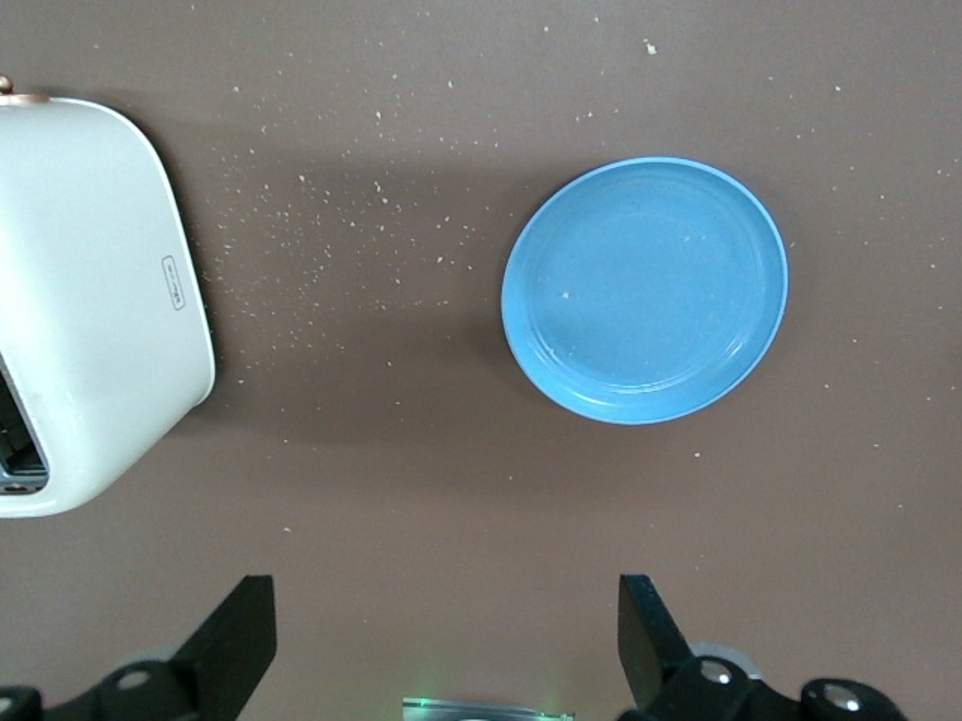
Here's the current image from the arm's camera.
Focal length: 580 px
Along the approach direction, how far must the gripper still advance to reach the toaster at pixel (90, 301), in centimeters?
around 16.5 cm
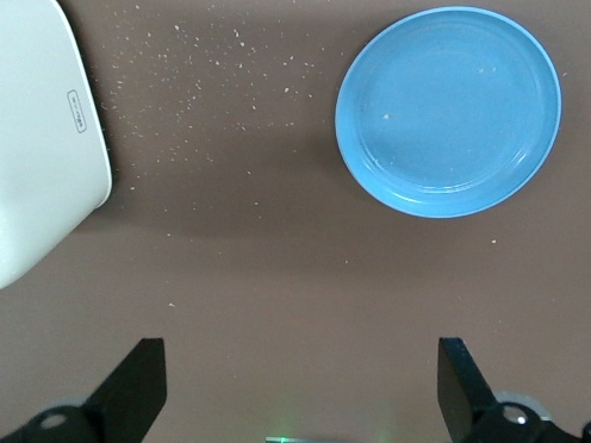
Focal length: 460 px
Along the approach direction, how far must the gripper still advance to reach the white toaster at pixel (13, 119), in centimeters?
around 17.2 cm
